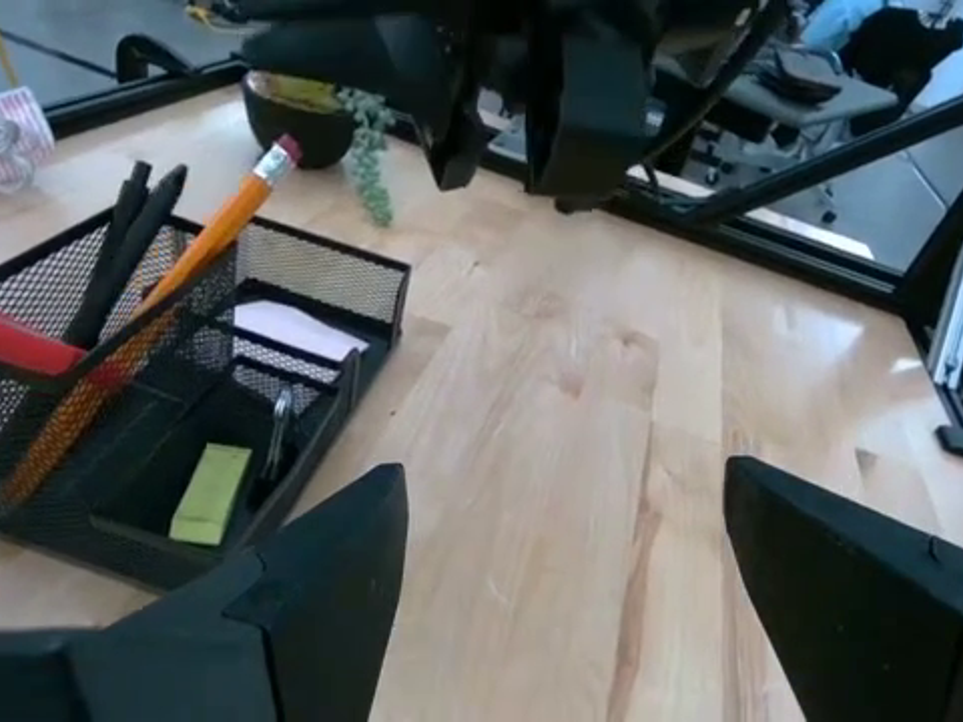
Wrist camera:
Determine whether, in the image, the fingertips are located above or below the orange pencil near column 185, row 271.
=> below
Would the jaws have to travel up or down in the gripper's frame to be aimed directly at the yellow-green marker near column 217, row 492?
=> down
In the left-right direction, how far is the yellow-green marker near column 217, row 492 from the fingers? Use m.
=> left 0.131
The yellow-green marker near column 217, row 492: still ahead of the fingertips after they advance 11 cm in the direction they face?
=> yes
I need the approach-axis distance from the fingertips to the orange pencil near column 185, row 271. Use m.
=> 0.146
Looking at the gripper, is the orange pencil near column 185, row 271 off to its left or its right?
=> left
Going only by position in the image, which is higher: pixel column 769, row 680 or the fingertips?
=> the fingertips
